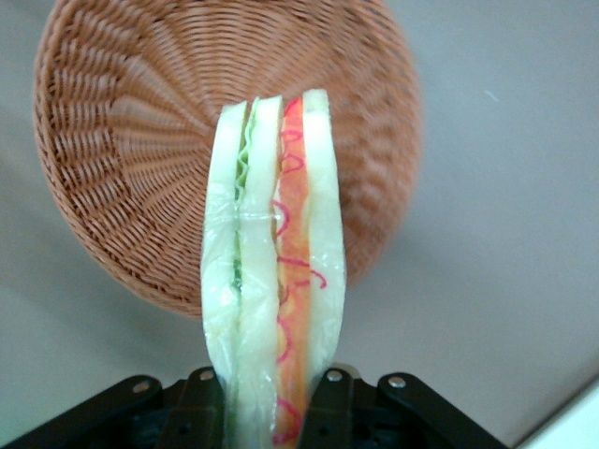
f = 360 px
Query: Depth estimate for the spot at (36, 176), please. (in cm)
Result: 35.2 centimetres
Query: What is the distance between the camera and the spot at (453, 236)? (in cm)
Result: 31.5 centimetres
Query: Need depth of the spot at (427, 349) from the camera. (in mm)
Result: 349 millimetres
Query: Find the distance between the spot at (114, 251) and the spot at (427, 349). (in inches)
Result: 11.8 inches
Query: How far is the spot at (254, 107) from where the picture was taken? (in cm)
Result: 14.9 centimetres
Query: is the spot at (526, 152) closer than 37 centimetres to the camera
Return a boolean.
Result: true
